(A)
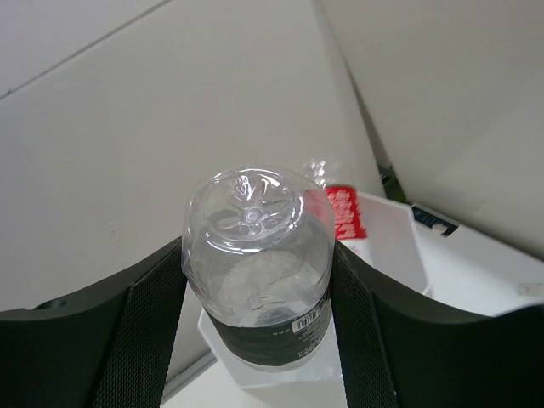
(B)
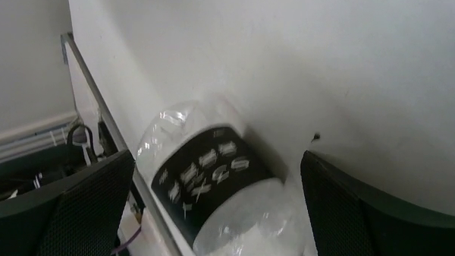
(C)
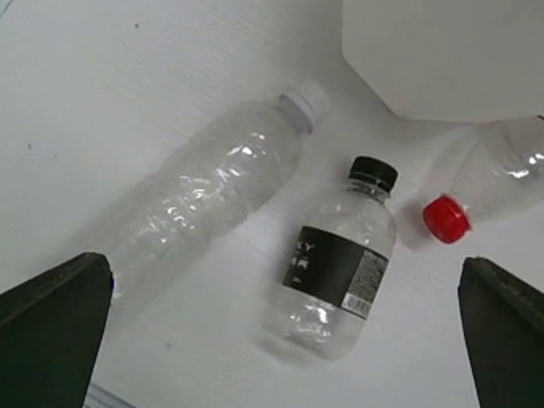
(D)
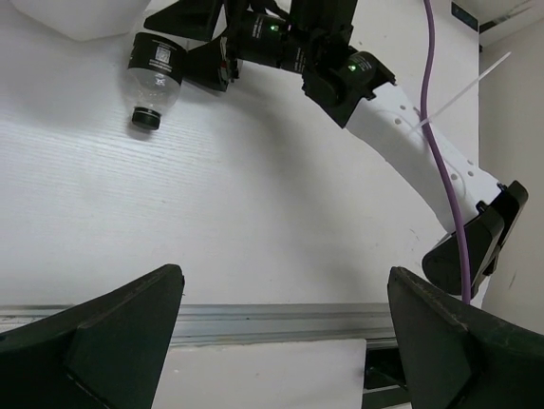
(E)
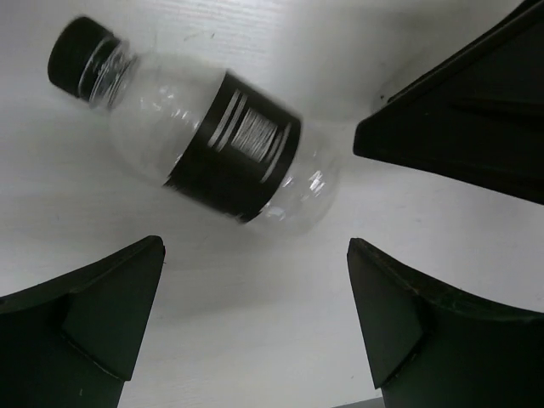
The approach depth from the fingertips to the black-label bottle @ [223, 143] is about 24 mm.
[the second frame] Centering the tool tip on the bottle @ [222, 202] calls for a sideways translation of 3 mm right.
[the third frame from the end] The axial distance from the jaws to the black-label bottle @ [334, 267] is 137 mm.
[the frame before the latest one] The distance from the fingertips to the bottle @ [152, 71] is 386 mm.
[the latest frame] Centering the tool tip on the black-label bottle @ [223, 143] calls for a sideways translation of 12 mm left.
